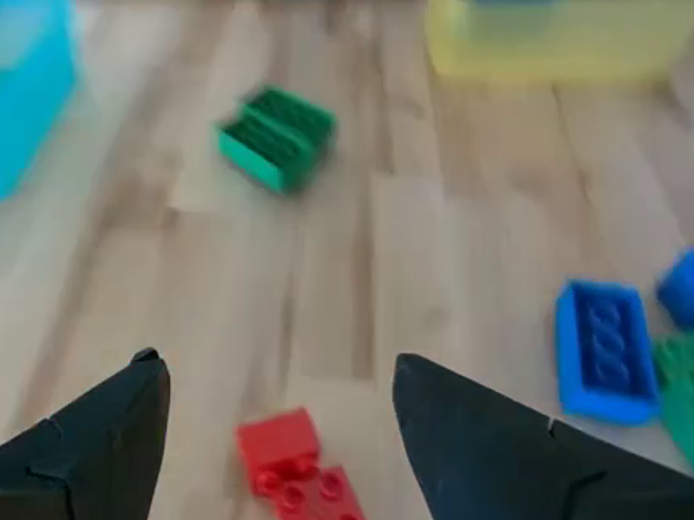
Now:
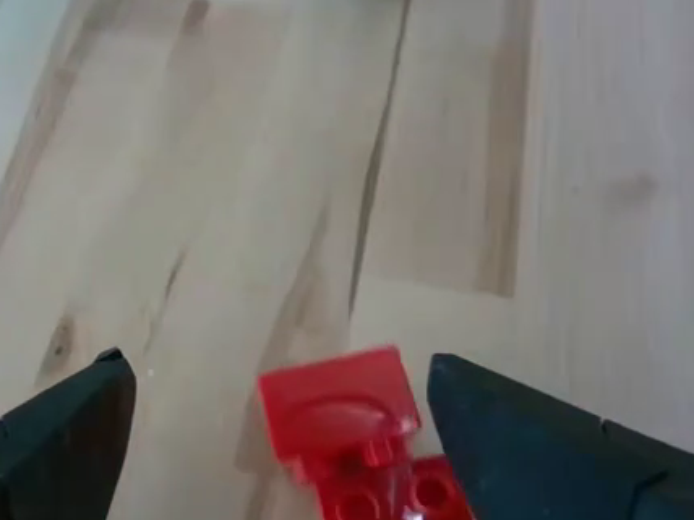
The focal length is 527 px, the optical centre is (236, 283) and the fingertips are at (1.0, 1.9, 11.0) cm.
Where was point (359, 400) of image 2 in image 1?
[291, 439]
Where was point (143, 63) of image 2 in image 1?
[140, 250]
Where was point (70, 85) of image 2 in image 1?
[92, 266]
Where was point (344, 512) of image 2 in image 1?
[288, 499]
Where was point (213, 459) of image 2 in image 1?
[207, 492]
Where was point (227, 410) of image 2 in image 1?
[214, 462]
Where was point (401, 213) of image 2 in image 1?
[307, 337]
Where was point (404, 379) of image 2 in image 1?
[312, 425]
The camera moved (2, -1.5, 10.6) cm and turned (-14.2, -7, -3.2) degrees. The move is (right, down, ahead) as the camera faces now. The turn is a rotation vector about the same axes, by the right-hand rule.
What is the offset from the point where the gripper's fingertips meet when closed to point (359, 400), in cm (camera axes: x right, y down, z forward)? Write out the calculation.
In image 1: (291, 439)
Lens distortion: small
Corrected for the turn = (291, 439) rotated by (14.2, 7, 3.2) degrees = (349, 310)
Parallax in y = 310 − 400 = -90 px
Pixels from centre = 310 − 283 = 27 px
Depth = (focal length × move down − pixels from centre × move ahead) / parallax = (527 × (-1.5) − 27 × 10.6) / (-90) = (-790.5 − 286.2) / (-90) = -1076.7 / (-90) = 12.0 cm
Right of the camera = (x − centre x) × depth / focal length = (359 − 236) × 12.0 / 527 = 2.8 cm
Down from the camera = (y − centre y) × depth / focal length = (400 − 283) × 12.0 / 527 = 2.7 cm
From the fingertips = (right, down, depth) − fingertips = (2.8, 2.7, 12.0) − (1.0, 1.9, 11.0) = (1.8, 0.8, 1.0) cm
Between the fingers? maybe
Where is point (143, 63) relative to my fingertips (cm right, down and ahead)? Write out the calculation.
In image 1: (140, 250)
Lens distortion: small
Corrected for the turn = (140, 250) rotated by (14.2, 7, 3.2) degrees = (208, 112)
Parallax in x = 208 − 143 = 65 px
Pixels from centre = 208 − 236 = -28 px
Depth = (focal length × move right − pixels from centre × move ahead) / parallax = (527 × 2 − (-28) × 10.6) / 65 = (1054 − (-296.8)) / 65 = 1350.8 / 65 = 20.8 cm
Right of the camera = (x − centre x) × depth / focal length = (143 − 236) × 20.8 / 527 = -3.7 cm
Down from the camera = (y − centre y) × depth / focal length = (63 − 283) × 20.8 / 527 = -8.7 cm
From the fingertips = (right, down, depth) − fingertips = (-3.7, -8.7, 20.8) − (1.0, 1.9, 11.0) = (-4.7, -10.6, 9.8) cm
Between the fingers? no
